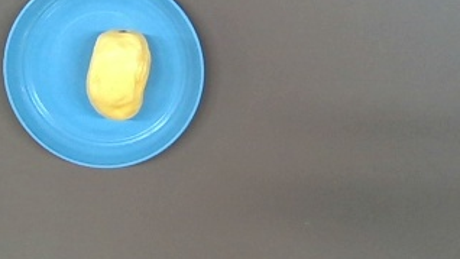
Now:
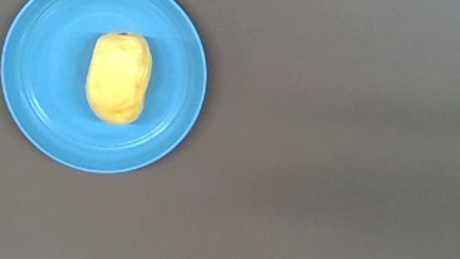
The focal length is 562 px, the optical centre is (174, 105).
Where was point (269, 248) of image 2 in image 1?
[266, 242]
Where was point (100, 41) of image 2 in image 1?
[100, 38]
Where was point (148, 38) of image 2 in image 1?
[147, 35]
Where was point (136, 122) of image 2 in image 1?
[135, 117]
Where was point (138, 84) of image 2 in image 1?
[137, 80]
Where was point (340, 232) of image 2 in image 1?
[335, 226]
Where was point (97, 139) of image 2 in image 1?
[97, 135]
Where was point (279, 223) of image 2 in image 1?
[276, 217]
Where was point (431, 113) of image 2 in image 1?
[423, 109]
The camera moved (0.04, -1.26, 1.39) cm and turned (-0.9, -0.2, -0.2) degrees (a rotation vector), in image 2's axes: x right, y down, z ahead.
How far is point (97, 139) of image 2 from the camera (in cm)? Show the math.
In image 1: (97, 135)
Lens distortion: small
With the camera's turn undone = (97, 135) rotated by (0.9, 0.2, 0.2) degrees = (99, 126)
Shift in y = 126 − 139 = -13 px
Pixels from centre = 126 − 105 = 21 px
Depth = (focal length × move down − pixels from centre × move ahead) ÷ shift = (562 × (-1.26) − 21 × 1.39) ÷ (-13) = (-708.12 − 29.19) ÷ (-13) = -737.31 ÷ (-13) = 56.7 cm
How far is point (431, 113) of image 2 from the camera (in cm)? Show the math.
In image 1: (423, 109)
Lens distortion: small
With the camera's turn undone = (423, 109) rotated by (0.9, 0.2, 0.2) degrees = (425, 101)
Shift in y = 101 − 113 = -12 px
Pixels from centre = 101 − 105 = -4 px
Depth = (focal length × move down − pixels from centre × move ahead) ÷ shift = (562 × (-1.26) − (-4) × 1.39) ÷ (-12) = (-708.12 − (-5.56)) ÷ (-12) = -702.56 ÷ (-12) = 58.5 cm
